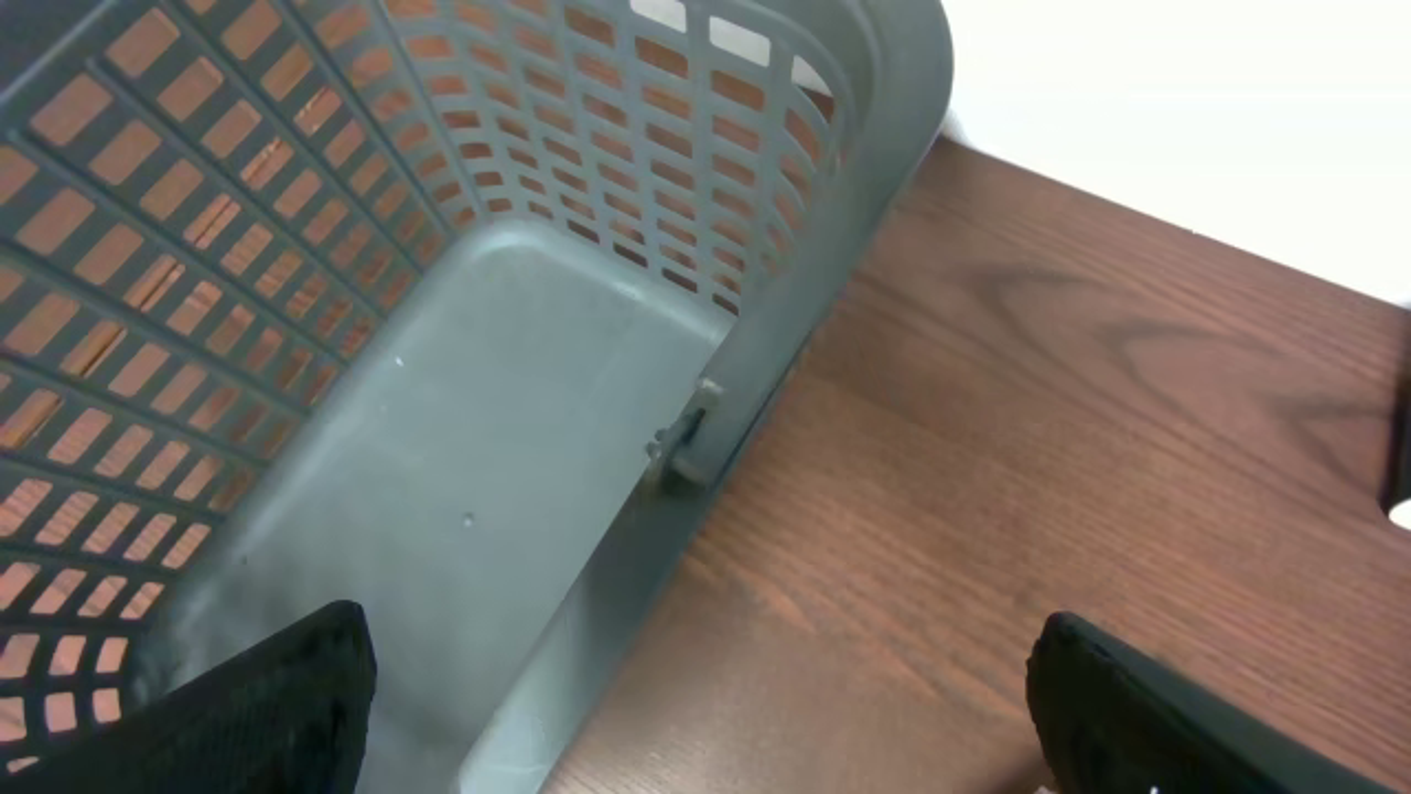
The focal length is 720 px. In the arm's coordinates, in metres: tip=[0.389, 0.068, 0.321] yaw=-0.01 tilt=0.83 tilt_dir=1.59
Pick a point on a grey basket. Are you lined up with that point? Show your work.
Grey basket: pixel (501, 212)
Spot straight below the gripper: (724, 670)
Gap right in the picture ≈ -0.144 m
Gap up in the picture ≈ 0.273 m
Picture right, in the arm's axes = (cos(yaw), sin(yaw)) = (cos(-0.01), sin(-0.01)) = (1.000, -0.010)
Picture up, in the arm's axes = (-sin(yaw), cos(yaw)) = (0.010, 1.000)
Move = gap right × picture right + gap up × picture up = -0.144 × (1.000, -0.010) + 0.273 × (0.010, 1.000) = (-0.141, 0.274) m
New position = tip + move = (0.389, 0.068) + (-0.141, 0.274) = (0.248, 0.342) m
Distance to move = √((-0.141)² + 0.274²) = 0.308 m
Lined up (within 0.02 m)? 0.308 ≥ 0.02, so no
